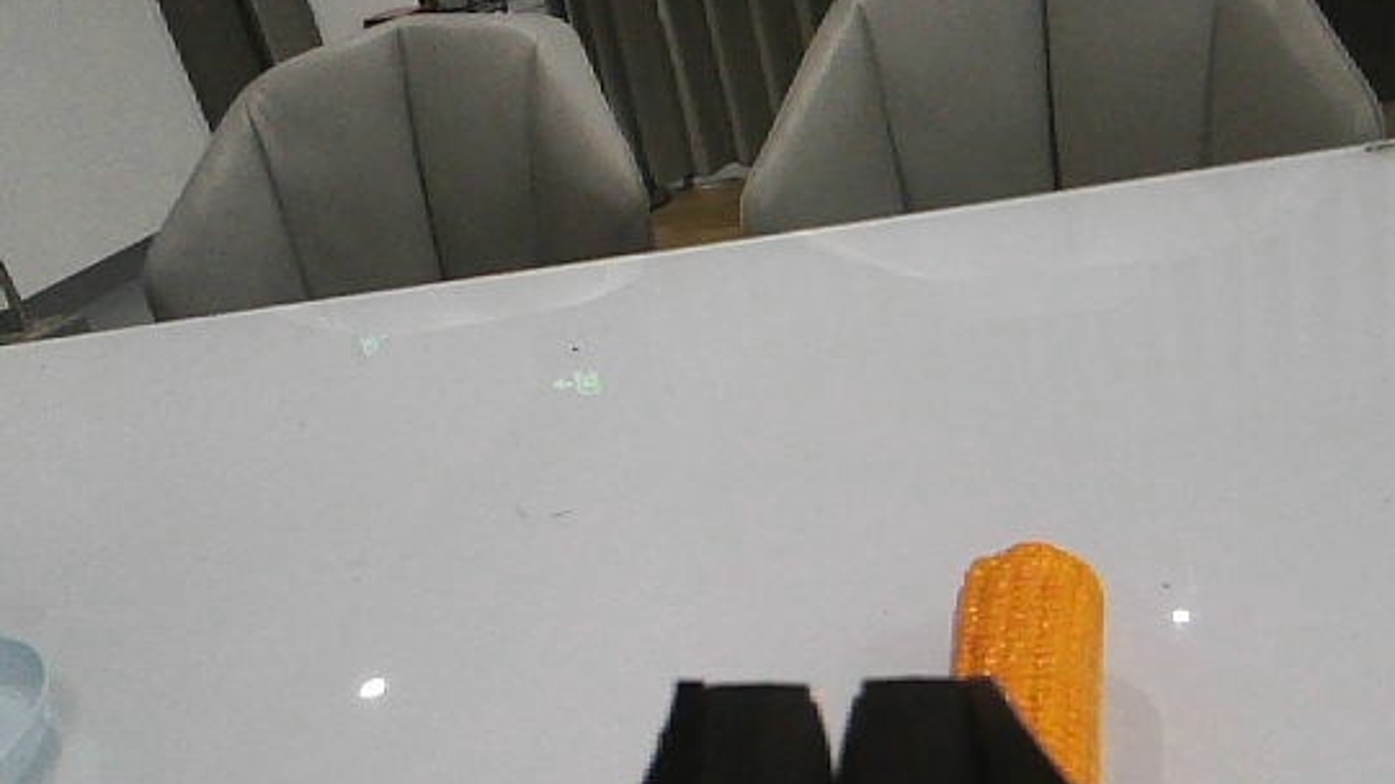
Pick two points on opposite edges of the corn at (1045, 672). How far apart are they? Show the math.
True span ≈ 4.4 cm
Edges: (952, 671), (1099, 673)
Span in pixels = √((1099 − 952)² + (673 − 671)²) = 147 px
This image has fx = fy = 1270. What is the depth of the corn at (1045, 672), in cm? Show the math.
Distance = focal length × true span ÷ span in pixels = 1270 × 4.4 ÷ 147 = 38.0 cm
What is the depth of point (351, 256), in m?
1.253
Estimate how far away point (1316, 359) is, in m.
0.577
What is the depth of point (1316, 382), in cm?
55.7
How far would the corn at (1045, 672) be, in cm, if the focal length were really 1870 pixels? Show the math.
Distance = focal length × true span ÷ span in pixels = 1870 × 4.4 ÷ 147 = 56.0 cm
